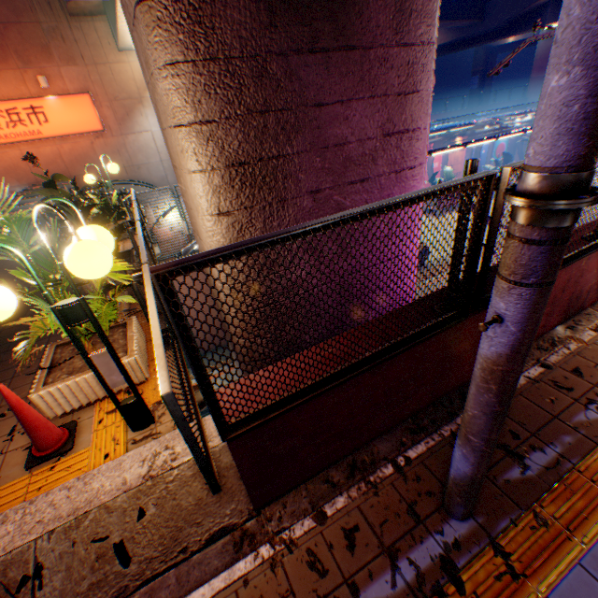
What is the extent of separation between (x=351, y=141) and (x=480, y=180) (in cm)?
171

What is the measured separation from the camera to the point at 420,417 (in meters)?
2.99

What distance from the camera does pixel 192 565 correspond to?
2.20 metres

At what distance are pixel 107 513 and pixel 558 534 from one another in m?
3.39

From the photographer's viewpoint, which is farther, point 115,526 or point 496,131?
point 496,131

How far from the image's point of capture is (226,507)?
2.45 meters

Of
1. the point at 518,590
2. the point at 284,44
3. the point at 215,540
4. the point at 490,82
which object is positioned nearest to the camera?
the point at 518,590

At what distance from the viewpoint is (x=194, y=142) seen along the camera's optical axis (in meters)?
2.65

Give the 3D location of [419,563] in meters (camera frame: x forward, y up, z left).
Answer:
(2.08, -1.84, -0.83)

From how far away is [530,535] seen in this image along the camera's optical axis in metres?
2.12

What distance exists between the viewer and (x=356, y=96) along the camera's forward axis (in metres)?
3.08

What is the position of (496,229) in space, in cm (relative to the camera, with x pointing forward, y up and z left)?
(222, 52, -147)

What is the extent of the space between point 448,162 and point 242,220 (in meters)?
36.8

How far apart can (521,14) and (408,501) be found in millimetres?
37993

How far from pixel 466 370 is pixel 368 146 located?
2677 mm

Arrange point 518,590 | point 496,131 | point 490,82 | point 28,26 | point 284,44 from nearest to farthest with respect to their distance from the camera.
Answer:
point 518,590 < point 284,44 < point 28,26 < point 496,131 < point 490,82

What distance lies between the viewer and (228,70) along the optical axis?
98.0 inches

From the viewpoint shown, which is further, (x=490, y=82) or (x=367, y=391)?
(x=490, y=82)

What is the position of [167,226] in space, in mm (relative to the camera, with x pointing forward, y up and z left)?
(10891, 2638, 4782)

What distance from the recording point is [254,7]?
2.39 m

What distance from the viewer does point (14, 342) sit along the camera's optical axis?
16.1 ft

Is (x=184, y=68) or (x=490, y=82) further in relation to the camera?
(x=490, y=82)

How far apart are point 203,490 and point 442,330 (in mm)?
2466
